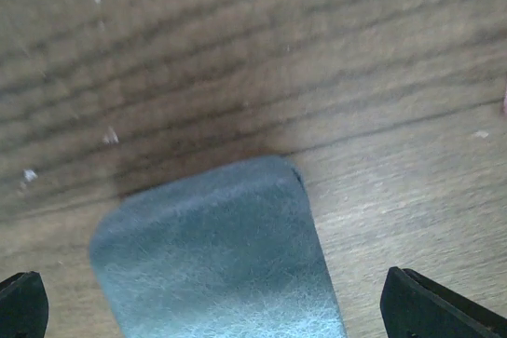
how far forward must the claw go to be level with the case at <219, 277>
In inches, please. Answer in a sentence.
Depth-wise, along the approach, the case at <219, 277> lies in front of the fingers by 0.2 in.
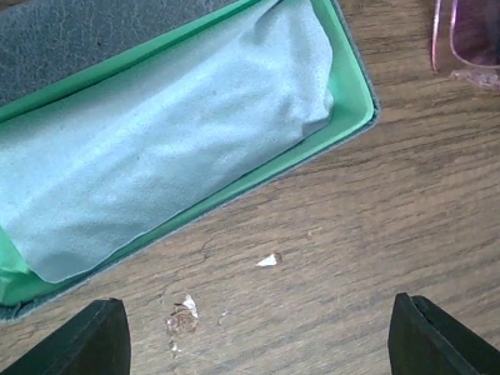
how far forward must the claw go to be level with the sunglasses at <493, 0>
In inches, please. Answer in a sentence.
Depth-wise, along the approach, the sunglasses at <493, 0> lies in front of the fingers by 6.7 in.
